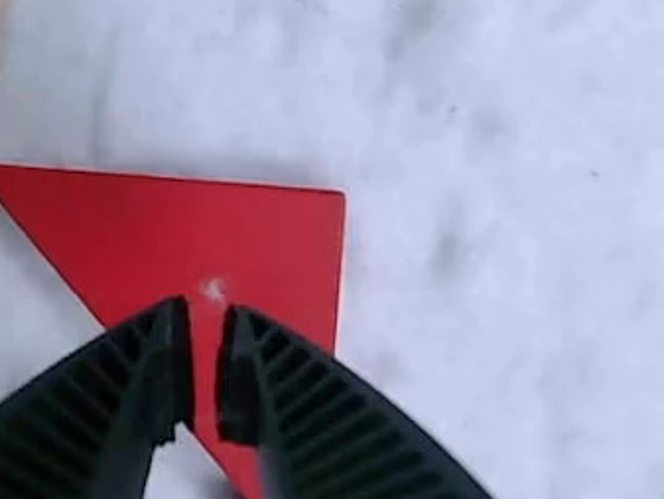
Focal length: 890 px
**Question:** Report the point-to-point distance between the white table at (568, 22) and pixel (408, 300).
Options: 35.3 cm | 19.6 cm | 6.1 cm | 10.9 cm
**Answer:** 6.1 cm

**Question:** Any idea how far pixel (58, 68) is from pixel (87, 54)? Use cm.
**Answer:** 0.6 cm

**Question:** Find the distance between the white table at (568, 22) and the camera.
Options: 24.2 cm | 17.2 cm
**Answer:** 17.2 cm

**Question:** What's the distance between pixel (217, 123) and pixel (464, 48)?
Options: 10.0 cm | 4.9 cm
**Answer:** 4.9 cm

